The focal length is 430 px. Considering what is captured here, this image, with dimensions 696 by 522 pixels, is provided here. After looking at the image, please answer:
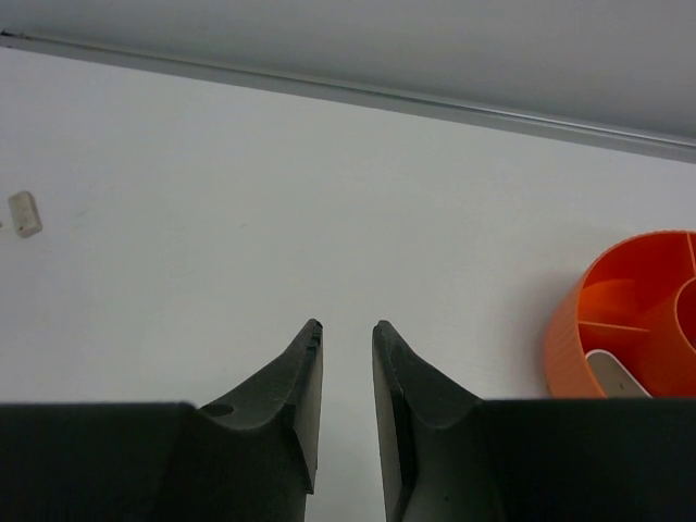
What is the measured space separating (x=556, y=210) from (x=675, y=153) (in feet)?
0.494

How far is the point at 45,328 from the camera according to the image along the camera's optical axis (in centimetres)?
38.8

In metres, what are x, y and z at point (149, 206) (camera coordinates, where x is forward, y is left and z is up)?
(0.444, 0.213, 0.060)

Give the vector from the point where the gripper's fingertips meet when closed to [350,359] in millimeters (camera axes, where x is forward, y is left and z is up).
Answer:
(203, 0, -55)

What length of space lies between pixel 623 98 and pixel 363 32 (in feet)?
0.952

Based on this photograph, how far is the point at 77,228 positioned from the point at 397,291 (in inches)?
13.18

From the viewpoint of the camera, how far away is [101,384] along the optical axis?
35.9 centimetres

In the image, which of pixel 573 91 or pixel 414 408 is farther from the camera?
pixel 573 91

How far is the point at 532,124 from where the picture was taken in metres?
0.471

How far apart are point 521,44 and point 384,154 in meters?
0.180

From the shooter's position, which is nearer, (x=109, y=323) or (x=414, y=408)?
(x=414, y=408)

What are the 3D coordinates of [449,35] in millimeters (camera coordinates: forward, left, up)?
(453, -103, 244)

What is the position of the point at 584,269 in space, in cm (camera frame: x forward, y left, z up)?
(37.2, -20.3, -0.4)

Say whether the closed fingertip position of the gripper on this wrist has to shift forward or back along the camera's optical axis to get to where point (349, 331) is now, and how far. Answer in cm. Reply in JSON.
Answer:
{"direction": "forward", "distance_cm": 21.5}

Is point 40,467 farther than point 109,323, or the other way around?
point 109,323

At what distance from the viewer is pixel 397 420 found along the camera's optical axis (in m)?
0.091

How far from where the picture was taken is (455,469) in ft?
0.165

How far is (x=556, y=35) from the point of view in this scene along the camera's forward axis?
0.419m

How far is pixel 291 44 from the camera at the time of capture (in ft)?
1.725

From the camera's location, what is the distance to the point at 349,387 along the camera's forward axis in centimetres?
34.1

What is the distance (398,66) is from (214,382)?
1.316 ft

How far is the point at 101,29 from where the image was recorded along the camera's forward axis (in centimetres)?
60.8

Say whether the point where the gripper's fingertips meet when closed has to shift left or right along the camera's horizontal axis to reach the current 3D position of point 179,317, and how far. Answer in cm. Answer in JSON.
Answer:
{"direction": "left", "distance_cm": 15.3}

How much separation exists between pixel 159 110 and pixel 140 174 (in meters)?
0.099

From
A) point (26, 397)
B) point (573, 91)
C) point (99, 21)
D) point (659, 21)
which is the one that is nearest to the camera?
point (26, 397)

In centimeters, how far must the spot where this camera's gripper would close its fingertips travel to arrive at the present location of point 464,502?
9.9

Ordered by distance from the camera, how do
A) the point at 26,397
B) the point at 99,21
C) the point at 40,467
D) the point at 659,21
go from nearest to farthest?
the point at 40,467, the point at 26,397, the point at 659,21, the point at 99,21
